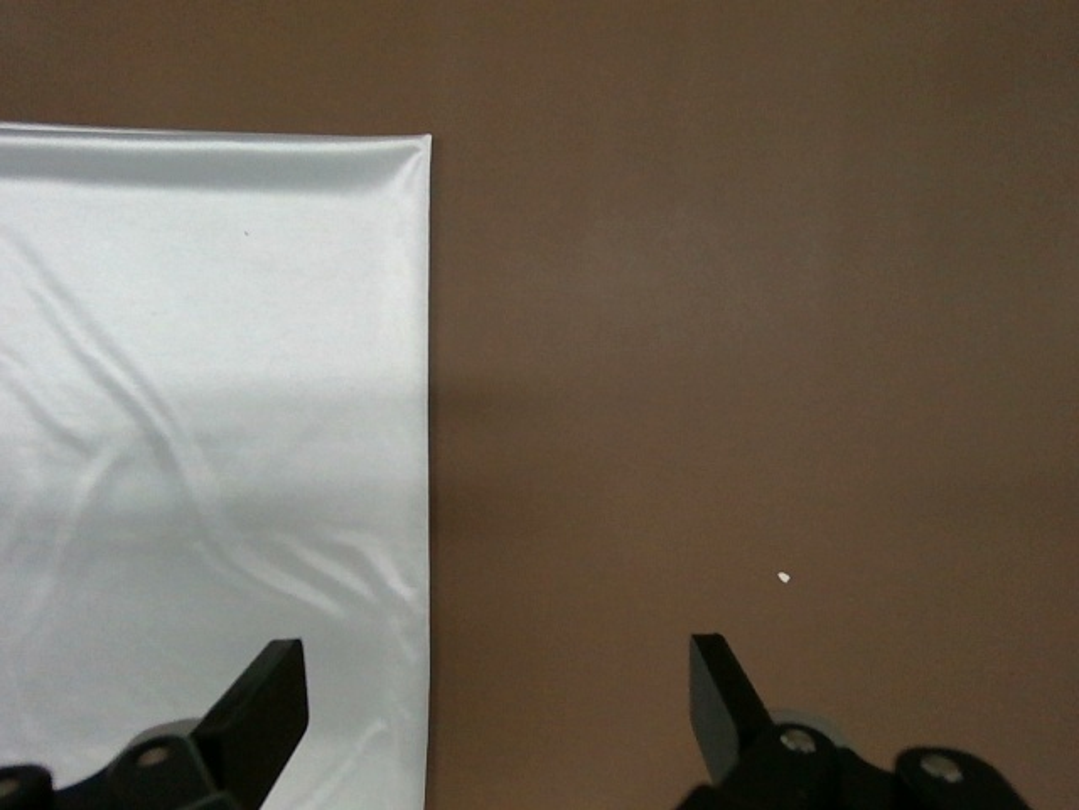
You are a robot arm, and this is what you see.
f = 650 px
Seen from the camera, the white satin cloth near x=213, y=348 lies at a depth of 53.0 cm.
